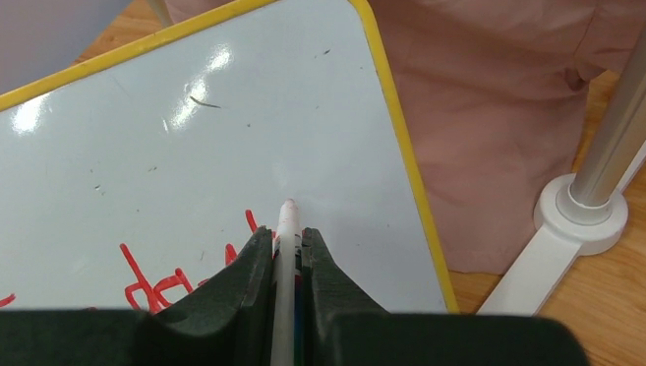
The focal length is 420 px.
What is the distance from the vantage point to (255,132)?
0.19 metres

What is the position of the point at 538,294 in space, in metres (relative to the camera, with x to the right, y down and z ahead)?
(0.150, 0.078, 0.298)

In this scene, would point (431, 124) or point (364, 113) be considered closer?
point (364, 113)

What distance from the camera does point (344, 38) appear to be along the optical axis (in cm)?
18.0

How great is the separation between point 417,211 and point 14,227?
0.19 m

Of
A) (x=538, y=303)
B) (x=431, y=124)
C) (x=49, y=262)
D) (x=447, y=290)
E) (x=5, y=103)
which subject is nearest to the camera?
(x=5, y=103)

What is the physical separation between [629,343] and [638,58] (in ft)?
0.65

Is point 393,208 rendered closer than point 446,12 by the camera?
Yes

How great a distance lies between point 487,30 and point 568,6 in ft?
0.14

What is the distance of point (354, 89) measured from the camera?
0.614 feet

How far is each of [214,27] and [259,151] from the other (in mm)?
56

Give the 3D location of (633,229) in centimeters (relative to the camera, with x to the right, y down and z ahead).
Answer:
(23.5, 3.5, 32.6)

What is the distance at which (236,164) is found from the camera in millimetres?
192

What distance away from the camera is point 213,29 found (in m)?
0.17

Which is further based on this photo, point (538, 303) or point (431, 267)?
point (538, 303)

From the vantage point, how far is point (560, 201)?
315 mm

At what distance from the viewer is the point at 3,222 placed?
0.19 metres

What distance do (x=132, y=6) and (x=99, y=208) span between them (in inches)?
24.77

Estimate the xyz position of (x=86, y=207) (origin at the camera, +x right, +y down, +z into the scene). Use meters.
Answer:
(-0.110, 0.011, 0.190)

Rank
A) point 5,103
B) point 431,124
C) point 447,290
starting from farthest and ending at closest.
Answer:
point 431,124
point 447,290
point 5,103

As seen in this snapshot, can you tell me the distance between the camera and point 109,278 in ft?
0.67

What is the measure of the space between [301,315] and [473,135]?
1.033ft

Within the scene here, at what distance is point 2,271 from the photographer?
19.5 centimetres
